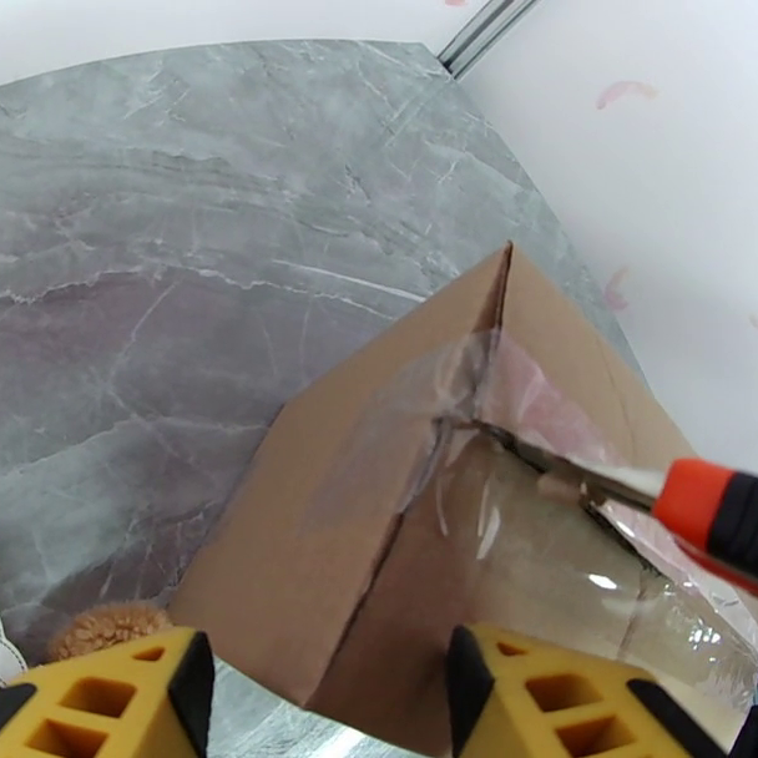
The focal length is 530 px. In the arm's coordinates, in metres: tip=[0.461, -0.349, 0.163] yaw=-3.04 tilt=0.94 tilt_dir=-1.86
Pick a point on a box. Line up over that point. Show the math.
Box: pixel (345, 499)
Where the gripper would land: (347, 645)
Gap right in the picture ≈ 0.012 m
Gap up in the picture ≈ 0.033 m
Picture right, in the arm's axes = (cos(yaw), sin(yaw)) = (cos(-3.04), sin(-3.04)) = (-0.995, -0.101)
Picture up, in the arm's axes = (-sin(yaw), cos(yaw)) = (0.101, -0.995)
Move = gap right · picture right + gap up · picture up = 0.012 · (-0.995, -0.101) + 0.033 · (0.101, -0.995) = (-0.009, -0.034) m
Target = tip + move = (0.461, -0.349) + (-0.009, -0.034) = (0.452, -0.383) m
Length of the move = √((-0.009)² + (-0.034)²) = 0.035 m
Lined up to begin with (within 0.02 m)? 0.035 ≥ 0.02, so no
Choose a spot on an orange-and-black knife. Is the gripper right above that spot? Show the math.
Orange-and-black knife: pixel (743, 530)
Where the gripper would land: (347, 645)
Gap right in the picture ≈ 0.021 m
Gap up in the picture ≈ 0.014 m
Picture right, in the arm's axes = (cos(yaw), sin(yaw)) = (cos(-3.04), sin(-3.04)) = (-0.995, -0.101)
Picture up, in the arm's axes = (-sin(yaw), cos(yaw)) = (0.101, -0.995)
Move = gap right · picture right + gap up · picture up = 0.021 · (-0.995, -0.101) + 0.014 · (0.101, -0.995) = (-0.019, -0.016) m
Target = tip + move = (0.461, -0.349) + (-0.019, -0.016) = (0.442, -0.365) m
Length of the move = √((-0.019)² + (-0.016)²) = 0.025 m
Lined up (within 0.02 m)? 0.025 ≥ 0.02, so no
